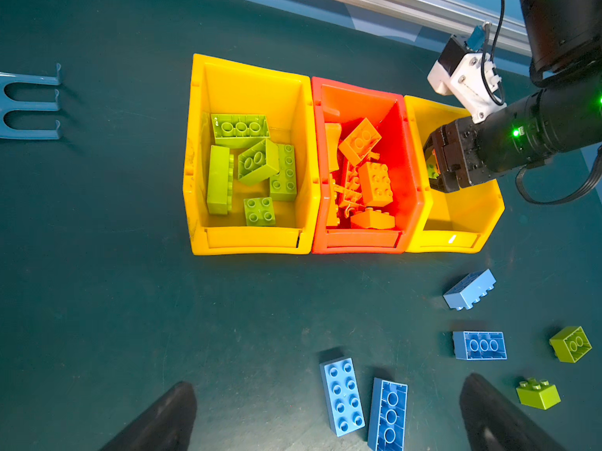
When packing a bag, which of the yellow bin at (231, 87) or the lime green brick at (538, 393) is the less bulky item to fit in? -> The lime green brick
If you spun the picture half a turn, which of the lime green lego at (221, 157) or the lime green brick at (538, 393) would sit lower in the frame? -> The lime green lego
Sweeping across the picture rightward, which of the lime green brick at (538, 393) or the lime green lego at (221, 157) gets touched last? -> The lime green brick
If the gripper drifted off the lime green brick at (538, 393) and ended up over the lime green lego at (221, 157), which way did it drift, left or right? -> Left
